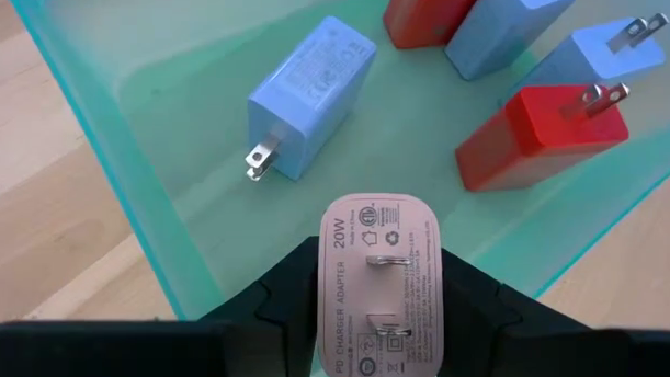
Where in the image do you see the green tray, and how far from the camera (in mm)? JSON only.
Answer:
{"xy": [133, 133], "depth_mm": 162}

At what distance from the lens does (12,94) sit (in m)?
0.16

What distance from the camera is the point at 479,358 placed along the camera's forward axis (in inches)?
2.55

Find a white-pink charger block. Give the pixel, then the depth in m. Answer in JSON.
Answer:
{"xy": [379, 284], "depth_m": 0.078}

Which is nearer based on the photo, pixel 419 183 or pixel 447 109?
pixel 419 183

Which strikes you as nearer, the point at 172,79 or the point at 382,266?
the point at 382,266

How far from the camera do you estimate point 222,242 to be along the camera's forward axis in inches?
6.06

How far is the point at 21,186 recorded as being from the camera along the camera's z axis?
14.7 cm

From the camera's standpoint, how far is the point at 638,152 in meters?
0.22

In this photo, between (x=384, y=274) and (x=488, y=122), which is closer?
(x=384, y=274)

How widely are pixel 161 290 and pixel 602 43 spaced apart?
22.2 cm

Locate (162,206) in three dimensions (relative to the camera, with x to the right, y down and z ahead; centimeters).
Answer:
(-7.5, 0.8, 15.4)

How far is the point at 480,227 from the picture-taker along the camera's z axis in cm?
18.3

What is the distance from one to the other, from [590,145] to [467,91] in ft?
0.28

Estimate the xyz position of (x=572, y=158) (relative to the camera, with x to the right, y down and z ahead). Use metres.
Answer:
(0.104, -0.013, 0.154)

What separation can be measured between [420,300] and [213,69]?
6.20 inches

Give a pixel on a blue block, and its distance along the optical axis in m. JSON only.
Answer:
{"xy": [308, 91], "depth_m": 0.132}

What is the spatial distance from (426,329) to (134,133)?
0.15m

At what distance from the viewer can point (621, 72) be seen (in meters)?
0.16

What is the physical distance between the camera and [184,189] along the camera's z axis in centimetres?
15.8
